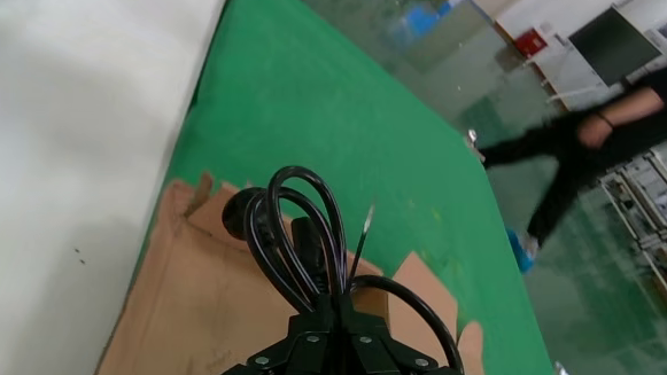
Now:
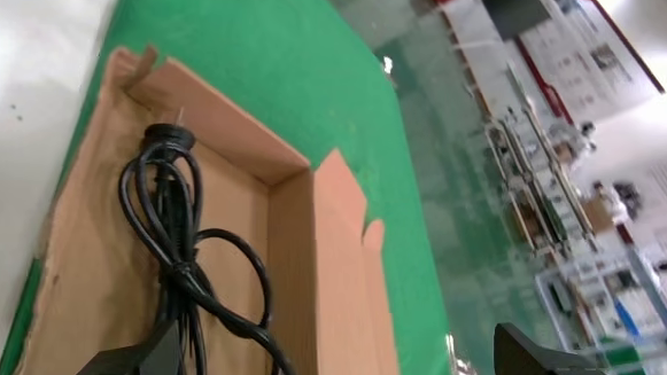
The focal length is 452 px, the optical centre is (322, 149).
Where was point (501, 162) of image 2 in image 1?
[627, 218]
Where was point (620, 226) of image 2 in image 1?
out of view
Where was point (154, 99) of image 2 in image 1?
[213, 224]
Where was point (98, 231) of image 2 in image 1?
out of view
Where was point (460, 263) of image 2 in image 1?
[594, 341]
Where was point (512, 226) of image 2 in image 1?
[655, 294]
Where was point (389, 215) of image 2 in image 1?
[487, 311]
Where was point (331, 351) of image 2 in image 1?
out of view
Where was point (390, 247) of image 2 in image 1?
[493, 352]
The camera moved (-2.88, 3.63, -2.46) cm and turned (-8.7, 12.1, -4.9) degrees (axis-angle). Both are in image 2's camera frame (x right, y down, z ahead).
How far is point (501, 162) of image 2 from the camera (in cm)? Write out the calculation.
In image 1: (627, 218)
Lens distortion: small
With the camera's turn undone = (627, 218) rotated by (8.7, -12.1, 4.9) degrees = (498, 164)
Parallax in x = 498 - 501 = -3 px, too small to triangulate
Depth ≈ 586.8 cm
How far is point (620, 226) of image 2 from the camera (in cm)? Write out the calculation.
In image 1: out of view, so can't triangulate
Depth ≈ 515.1 cm
